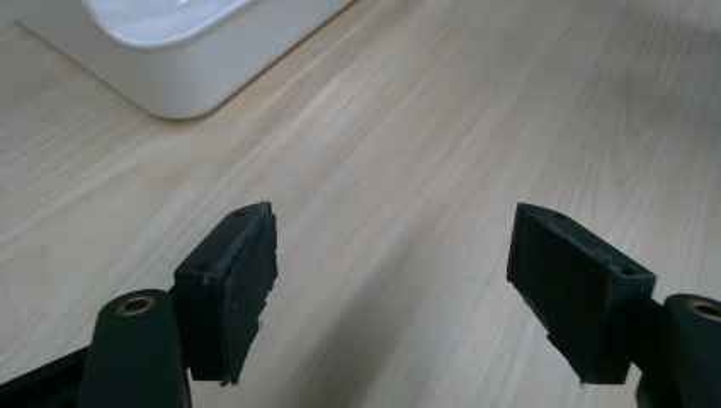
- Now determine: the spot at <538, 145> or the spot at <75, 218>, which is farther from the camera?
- the spot at <538, 145>
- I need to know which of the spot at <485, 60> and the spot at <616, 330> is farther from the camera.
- the spot at <485, 60>
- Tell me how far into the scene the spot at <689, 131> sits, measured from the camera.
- roughly 222 mm
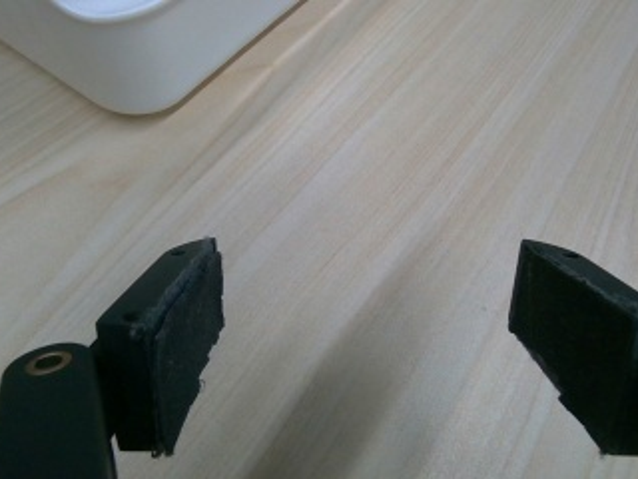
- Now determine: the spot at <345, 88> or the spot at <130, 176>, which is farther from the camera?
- the spot at <345, 88>
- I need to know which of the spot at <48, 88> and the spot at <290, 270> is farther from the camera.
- the spot at <48, 88>
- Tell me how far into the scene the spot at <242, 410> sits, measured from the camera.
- roughly 129 mm
